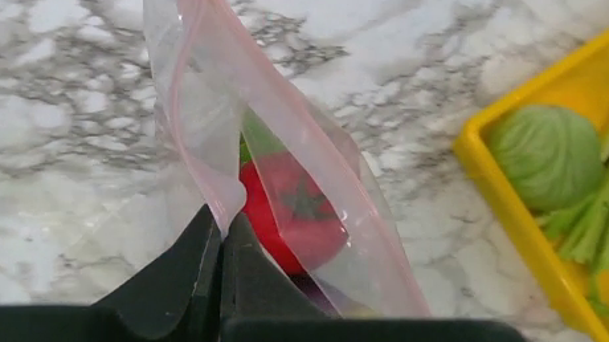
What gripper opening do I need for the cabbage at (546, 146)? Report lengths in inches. 3.4 inches
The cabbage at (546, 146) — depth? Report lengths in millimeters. 442 millimeters
